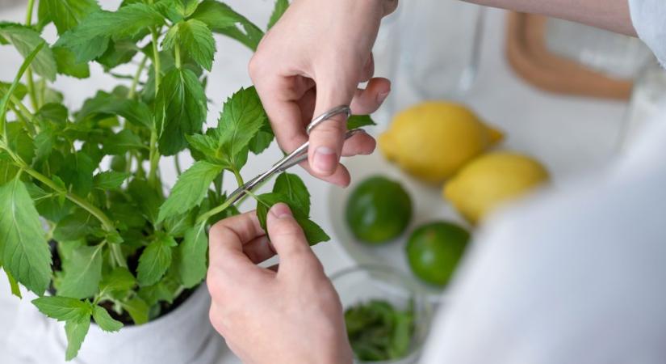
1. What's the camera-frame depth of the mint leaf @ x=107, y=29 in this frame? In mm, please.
603 mm.
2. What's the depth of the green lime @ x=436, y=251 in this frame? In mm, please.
844 mm.
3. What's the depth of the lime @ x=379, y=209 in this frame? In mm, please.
871 mm.
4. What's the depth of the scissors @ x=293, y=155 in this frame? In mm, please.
638 mm.
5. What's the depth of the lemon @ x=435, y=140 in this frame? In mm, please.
905 mm.
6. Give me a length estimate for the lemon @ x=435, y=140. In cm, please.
I make the lemon @ x=435, y=140 about 9.7 cm.
